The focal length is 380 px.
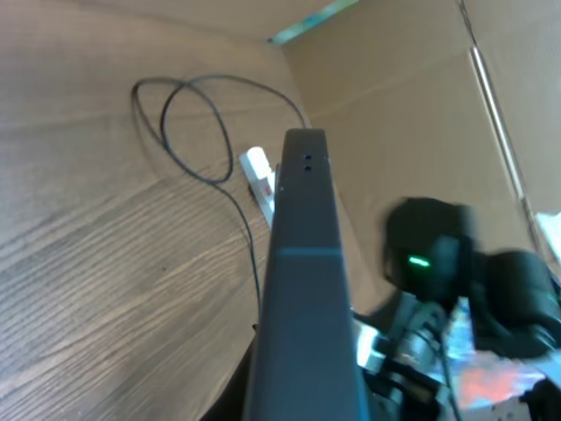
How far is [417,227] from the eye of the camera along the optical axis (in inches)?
10.96

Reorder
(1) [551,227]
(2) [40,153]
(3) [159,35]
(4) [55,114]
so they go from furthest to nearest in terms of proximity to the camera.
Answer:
(1) [551,227] > (3) [159,35] > (4) [55,114] > (2) [40,153]

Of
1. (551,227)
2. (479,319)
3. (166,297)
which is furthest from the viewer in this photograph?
(551,227)

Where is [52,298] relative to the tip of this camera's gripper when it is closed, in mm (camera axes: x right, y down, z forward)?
(-225, 51, 283)

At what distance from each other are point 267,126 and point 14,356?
61.9cm

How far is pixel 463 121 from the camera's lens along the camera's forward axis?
0.886 meters

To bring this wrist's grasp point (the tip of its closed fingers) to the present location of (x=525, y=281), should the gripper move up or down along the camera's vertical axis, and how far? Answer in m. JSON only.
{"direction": "down", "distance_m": 0.023}

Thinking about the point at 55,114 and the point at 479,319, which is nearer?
the point at 479,319

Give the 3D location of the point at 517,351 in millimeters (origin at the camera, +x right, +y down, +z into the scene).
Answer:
(182, 108, 278)

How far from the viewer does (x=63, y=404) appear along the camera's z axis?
0.359 meters

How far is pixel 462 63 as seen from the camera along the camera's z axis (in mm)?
856

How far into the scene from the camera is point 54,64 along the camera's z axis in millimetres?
454

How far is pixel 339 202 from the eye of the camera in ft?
3.542

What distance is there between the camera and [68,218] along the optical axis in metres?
0.415

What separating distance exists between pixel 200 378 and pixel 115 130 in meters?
0.337

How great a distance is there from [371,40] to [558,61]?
1.365ft

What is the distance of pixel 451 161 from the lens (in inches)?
36.27

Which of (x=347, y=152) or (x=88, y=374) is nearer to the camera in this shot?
(x=88, y=374)

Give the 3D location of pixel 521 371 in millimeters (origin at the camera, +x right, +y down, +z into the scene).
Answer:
(671, 447, 1005)

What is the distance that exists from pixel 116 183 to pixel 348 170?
0.694 meters

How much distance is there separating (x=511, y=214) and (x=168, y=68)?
32.72 inches

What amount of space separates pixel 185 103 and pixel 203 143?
70 millimetres

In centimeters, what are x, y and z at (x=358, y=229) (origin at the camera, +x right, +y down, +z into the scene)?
(22.5, 5.5, 108.3)

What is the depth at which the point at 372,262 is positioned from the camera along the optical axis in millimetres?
1091

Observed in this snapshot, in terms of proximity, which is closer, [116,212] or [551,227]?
[116,212]

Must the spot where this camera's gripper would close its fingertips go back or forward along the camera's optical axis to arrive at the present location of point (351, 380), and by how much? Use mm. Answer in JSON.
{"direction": "back", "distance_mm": 40}

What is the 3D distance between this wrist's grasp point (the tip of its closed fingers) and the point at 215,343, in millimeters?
471
